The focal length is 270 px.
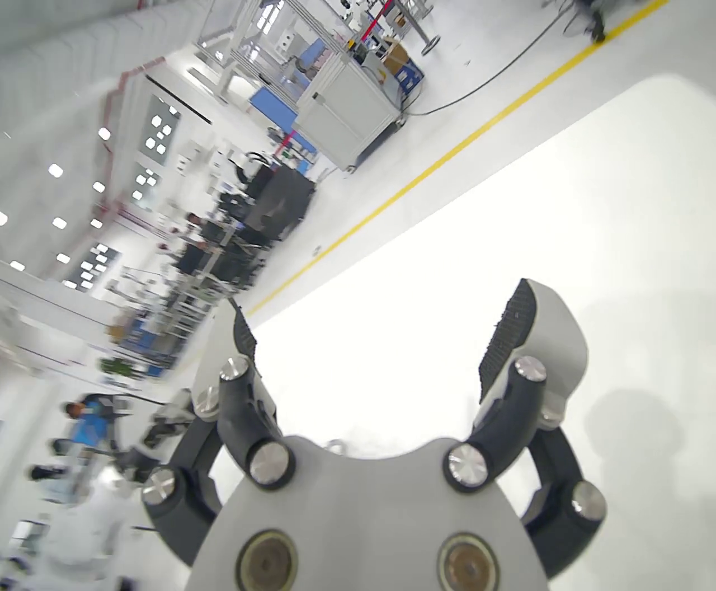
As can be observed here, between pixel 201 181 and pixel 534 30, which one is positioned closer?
pixel 534 30

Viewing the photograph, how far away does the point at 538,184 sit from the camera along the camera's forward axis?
0.956 ft

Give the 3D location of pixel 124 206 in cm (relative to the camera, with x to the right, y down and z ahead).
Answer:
(-438.3, -147.5, 482.3)

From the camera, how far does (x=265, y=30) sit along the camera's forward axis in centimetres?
298.4

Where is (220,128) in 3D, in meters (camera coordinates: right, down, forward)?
(-2.320, -2.678, 4.451)

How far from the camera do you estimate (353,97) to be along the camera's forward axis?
104.70 inches

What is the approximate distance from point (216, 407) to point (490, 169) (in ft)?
5.441

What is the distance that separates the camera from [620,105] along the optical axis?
250 millimetres

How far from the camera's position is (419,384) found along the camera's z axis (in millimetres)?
293

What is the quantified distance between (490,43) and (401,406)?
2973mm

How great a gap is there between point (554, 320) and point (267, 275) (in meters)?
4.070

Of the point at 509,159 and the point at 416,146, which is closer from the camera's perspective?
the point at 509,159

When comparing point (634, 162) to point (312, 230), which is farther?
point (312, 230)

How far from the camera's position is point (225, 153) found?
3.475 metres

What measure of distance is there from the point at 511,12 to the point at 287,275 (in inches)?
128.05

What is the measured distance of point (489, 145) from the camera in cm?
149.7

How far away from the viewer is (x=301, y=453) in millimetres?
61

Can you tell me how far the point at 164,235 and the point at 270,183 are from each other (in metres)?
3.059

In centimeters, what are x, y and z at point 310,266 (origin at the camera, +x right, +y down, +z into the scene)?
(-46.5, -18.3, 274.0)

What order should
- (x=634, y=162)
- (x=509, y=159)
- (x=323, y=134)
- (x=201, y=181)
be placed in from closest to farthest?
(x=634, y=162)
(x=509, y=159)
(x=323, y=134)
(x=201, y=181)

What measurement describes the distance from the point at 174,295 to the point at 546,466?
5.442 m

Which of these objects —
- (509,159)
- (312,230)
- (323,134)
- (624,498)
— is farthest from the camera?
(312,230)

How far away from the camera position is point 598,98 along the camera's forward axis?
1.066 m
